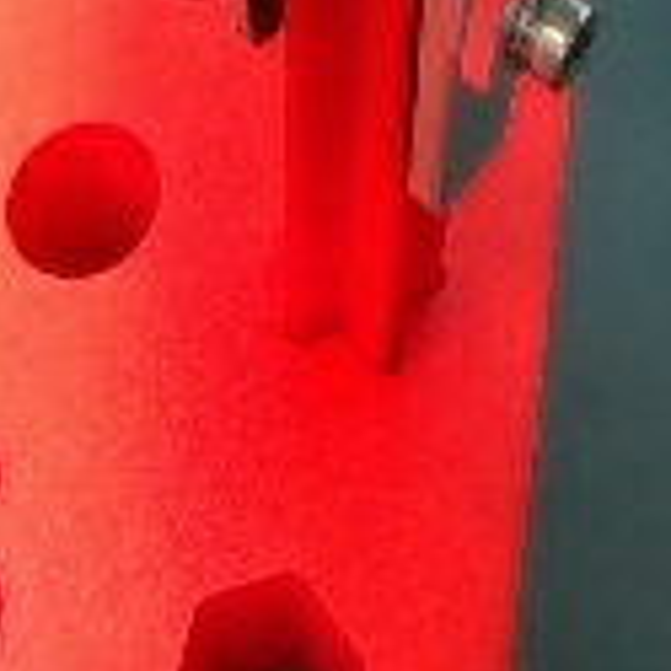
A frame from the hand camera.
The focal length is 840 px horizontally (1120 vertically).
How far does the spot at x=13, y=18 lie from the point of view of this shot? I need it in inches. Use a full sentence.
The distance from the camera to the spot at x=13, y=18 is 8.5 in.
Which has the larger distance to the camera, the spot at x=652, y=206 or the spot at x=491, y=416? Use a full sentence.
Depth comparison of the spot at x=652, y=206 and the spot at x=491, y=416: the farther is the spot at x=652, y=206.
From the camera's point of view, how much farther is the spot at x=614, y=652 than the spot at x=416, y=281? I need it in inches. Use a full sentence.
Relative to the spot at x=416, y=281, the spot at x=614, y=652 is further back by 1.4 in.
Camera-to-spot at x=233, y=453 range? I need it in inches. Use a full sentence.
From the viewpoint of this photo, the spot at x=233, y=453 is 6.7 in away.
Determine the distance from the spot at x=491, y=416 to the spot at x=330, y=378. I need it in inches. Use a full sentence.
As the crow flies, the spot at x=491, y=416 to the spot at x=330, y=378 is 1.3 in.
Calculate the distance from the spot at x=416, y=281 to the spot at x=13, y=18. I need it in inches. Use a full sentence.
Measured in 3D, the distance from the spot at x=416, y=281 to the spot at x=13, y=18 is 4.8 in.
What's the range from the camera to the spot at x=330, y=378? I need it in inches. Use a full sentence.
In this image, the depth of the spot at x=330, y=378 is roughly 7.0 in.
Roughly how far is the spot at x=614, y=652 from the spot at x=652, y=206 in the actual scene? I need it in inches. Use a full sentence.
A straight line from the spot at x=614, y=652 to the spot at x=652, y=206 would be 4.3 in long.
